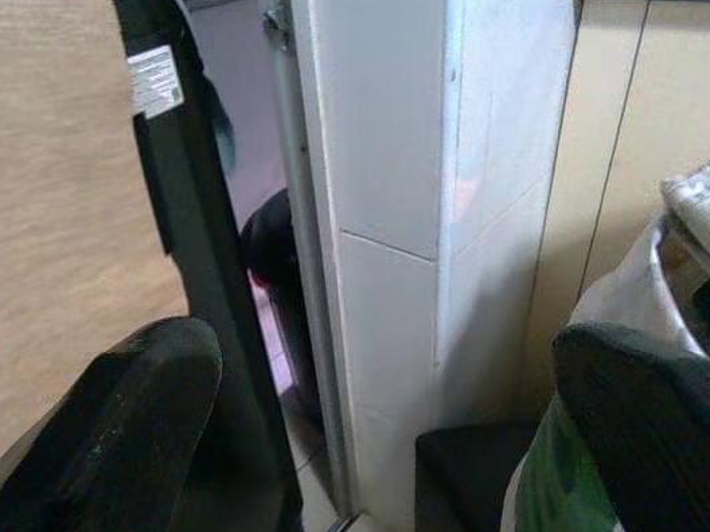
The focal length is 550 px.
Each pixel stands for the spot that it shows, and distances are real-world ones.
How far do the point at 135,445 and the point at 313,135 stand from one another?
1.483ft

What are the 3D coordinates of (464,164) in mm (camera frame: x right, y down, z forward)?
(90, -83, 451)

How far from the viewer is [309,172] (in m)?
0.53

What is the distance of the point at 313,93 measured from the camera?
47.4cm

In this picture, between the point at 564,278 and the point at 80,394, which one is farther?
the point at 564,278

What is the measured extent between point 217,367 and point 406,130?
370mm

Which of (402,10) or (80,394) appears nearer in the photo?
(80,394)

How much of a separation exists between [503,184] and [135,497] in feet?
1.63

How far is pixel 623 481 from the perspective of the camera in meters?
0.08

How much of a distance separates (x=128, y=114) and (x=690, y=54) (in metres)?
0.47

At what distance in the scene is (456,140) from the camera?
1.409ft

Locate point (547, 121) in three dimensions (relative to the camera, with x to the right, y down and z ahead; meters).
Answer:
(0.193, -0.144, 0.553)

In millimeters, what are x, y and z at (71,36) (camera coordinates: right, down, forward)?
(-187, -151, 362)

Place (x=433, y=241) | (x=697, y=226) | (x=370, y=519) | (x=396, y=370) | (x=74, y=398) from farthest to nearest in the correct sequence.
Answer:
(x=370, y=519)
(x=396, y=370)
(x=433, y=241)
(x=697, y=226)
(x=74, y=398)

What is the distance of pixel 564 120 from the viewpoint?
22.49 inches

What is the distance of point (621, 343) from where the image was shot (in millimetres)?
84

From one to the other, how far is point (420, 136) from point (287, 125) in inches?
5.41

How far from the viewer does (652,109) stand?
0.51 metres

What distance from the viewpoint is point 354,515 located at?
834mm

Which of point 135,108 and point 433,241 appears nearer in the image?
point 135,108

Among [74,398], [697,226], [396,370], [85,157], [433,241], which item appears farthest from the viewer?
[396,370]

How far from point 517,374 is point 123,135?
590 mm

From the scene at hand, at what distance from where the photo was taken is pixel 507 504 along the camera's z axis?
464 millimetres
